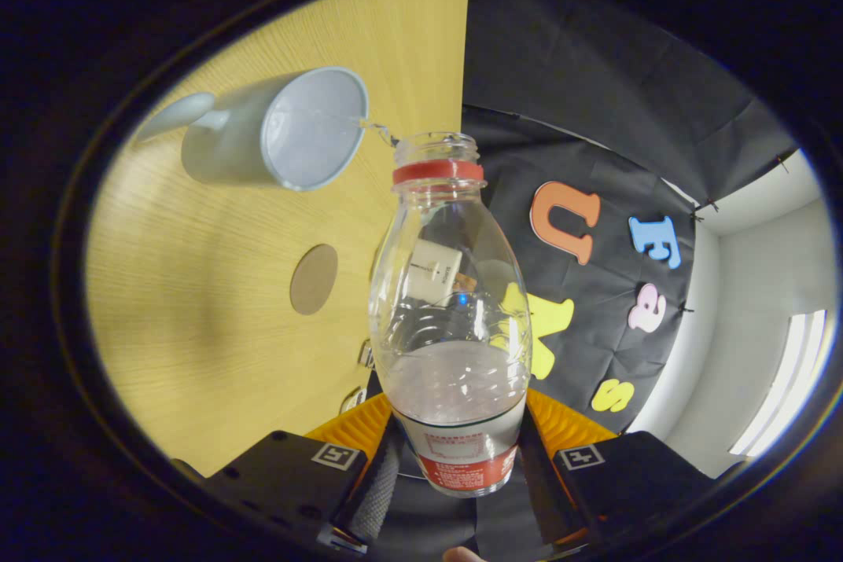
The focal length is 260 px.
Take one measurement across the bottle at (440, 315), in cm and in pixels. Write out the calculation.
Actual size ≈ 6.0 cm
Edge pixels: (369, 317), (528, 313)
Size in the image = √((528 − 369)² + (317 − 313)²) = 159 px
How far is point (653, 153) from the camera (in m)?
0.787
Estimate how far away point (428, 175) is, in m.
0.081
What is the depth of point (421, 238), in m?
0.083
